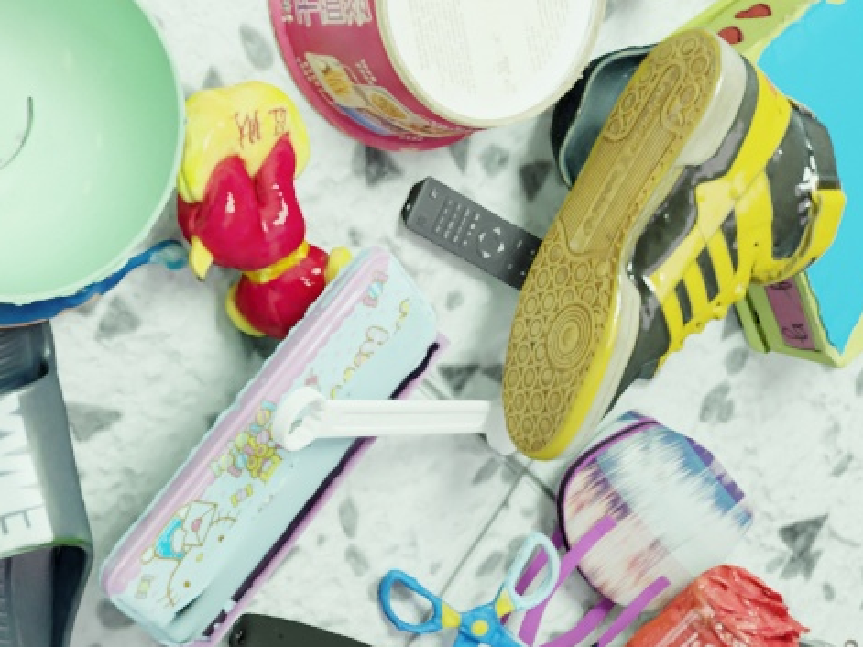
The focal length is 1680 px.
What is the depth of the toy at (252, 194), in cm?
82.3
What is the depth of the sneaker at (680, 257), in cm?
90.6
